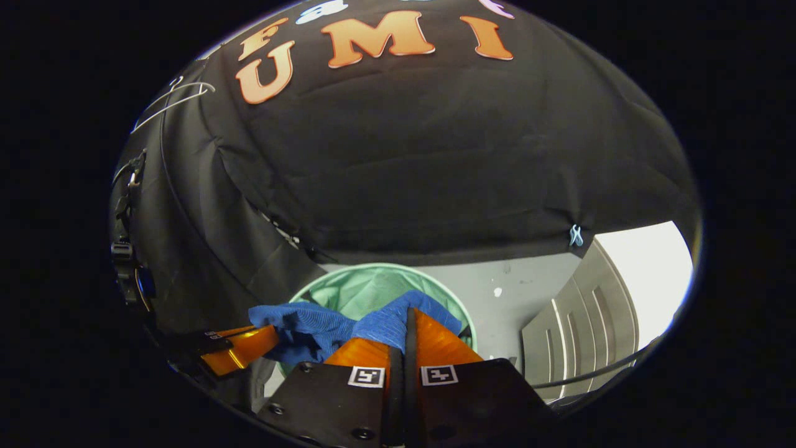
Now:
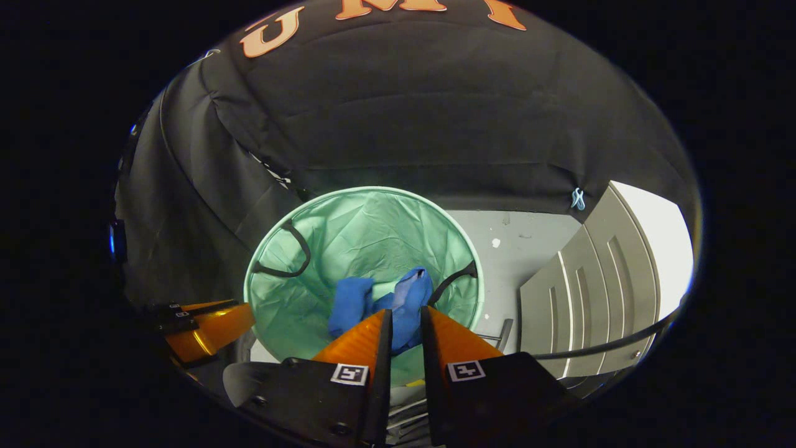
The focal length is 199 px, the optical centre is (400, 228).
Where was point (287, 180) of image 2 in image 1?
[296, 240]
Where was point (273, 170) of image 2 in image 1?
[281, 228]
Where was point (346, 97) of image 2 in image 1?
[348, 162]
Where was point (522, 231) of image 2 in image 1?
[522, 278]
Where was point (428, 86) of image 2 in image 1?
[424, 149]
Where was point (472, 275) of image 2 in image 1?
[468, 335]
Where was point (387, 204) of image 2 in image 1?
[393, 278]
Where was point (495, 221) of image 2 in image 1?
[496, 271]
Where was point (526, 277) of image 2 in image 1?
[528, 319]
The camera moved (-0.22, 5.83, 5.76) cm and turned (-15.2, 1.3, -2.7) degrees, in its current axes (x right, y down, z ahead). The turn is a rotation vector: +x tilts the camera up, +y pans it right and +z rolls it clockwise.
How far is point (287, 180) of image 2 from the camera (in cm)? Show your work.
Same point in image 1: (296, 240)
Lens distortion: too large to triangulate
Estimated depth ≈ 83.0 cm
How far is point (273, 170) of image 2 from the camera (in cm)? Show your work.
Same point in image 1: (281, 228)
Lens distortion: too large to triangulate
Estimated depth ≈ 76.4 cm
